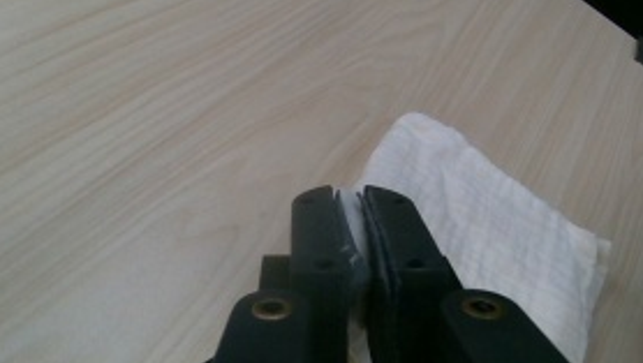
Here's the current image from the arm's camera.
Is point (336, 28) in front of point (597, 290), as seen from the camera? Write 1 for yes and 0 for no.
0

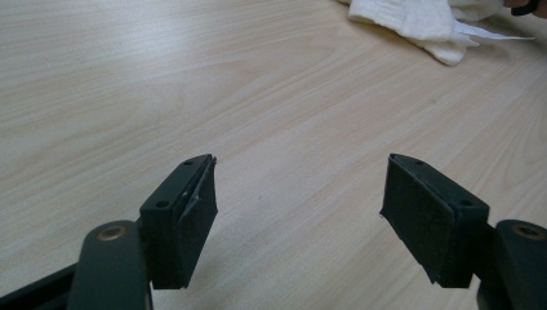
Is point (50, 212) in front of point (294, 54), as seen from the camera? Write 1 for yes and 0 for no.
1

